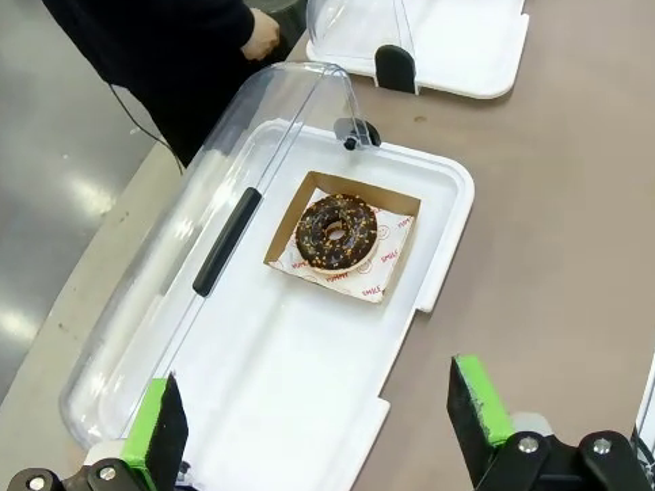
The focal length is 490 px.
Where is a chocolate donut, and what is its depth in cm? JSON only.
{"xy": [341, 214], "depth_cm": 54.6}
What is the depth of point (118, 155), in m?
2.064
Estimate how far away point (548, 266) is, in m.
0.490
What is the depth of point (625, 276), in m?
0.459
